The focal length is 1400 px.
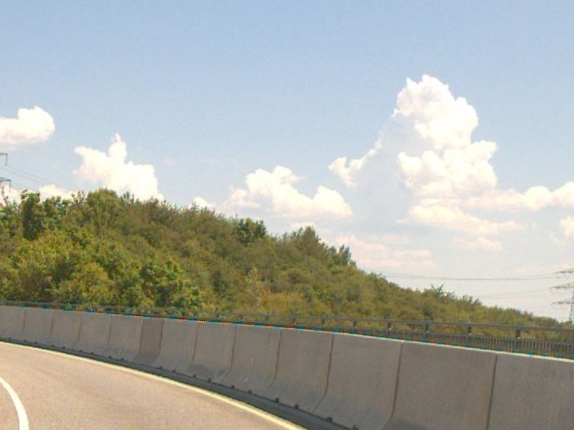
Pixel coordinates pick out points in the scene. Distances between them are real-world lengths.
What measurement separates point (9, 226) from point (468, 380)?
62238 mm

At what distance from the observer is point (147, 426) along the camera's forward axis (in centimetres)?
1804

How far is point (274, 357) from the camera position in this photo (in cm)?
2343

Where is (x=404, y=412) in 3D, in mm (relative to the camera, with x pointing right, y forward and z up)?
(1328, 15751, -2118)

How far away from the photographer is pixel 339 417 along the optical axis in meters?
18.3

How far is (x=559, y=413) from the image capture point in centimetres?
1096

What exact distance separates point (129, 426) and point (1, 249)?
180 ft

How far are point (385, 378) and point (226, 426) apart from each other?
298cm

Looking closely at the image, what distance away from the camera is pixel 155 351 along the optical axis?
3373 cm

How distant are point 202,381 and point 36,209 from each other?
154 ft

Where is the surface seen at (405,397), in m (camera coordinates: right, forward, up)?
(1.34, 15.85, -1.97)

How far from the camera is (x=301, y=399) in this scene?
20757 millimetres

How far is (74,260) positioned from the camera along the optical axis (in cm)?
6434

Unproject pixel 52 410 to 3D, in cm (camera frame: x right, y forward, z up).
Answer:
(-348, 2038, -276)

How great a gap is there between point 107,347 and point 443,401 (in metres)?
25.2

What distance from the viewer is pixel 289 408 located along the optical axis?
21.2 m

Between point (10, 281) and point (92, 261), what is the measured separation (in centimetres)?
419

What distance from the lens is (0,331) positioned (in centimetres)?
5075
